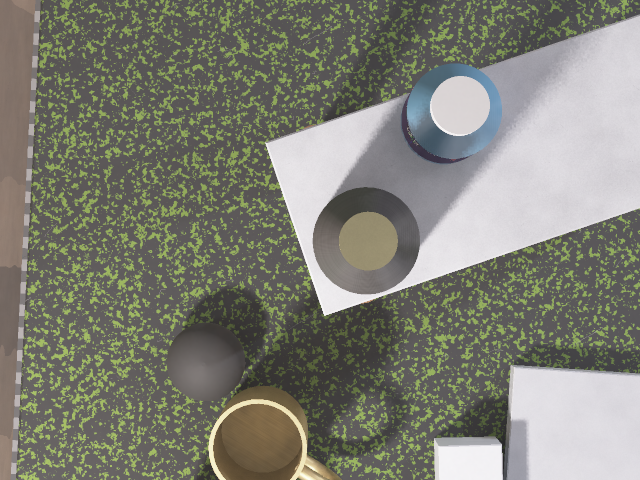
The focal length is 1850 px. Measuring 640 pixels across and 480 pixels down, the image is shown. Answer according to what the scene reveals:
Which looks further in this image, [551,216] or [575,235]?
[575,235]

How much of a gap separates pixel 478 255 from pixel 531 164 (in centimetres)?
6.2

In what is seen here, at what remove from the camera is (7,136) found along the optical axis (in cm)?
214.8

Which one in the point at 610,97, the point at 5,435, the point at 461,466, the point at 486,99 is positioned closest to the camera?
the point at 486,99

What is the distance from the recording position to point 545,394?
1.338 m

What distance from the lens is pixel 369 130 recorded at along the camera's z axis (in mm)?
1079

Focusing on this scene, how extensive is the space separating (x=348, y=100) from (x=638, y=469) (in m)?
0.342

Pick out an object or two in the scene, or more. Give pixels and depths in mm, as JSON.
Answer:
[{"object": "ball", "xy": [206, 361], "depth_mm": 1307}]

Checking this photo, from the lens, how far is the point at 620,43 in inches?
42.47

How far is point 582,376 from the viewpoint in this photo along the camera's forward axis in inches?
52.67

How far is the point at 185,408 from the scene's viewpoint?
1.364 metres

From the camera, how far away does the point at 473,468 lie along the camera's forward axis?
4.297ft

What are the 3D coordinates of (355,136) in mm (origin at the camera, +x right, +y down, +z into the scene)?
(21, -61, 1079)

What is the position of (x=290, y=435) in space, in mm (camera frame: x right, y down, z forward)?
(-22, 144, 1360)

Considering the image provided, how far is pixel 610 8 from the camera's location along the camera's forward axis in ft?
4.471

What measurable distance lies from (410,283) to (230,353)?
0.269 metres

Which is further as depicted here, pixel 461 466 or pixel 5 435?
pixel 5 435

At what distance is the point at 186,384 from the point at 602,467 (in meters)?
0.307
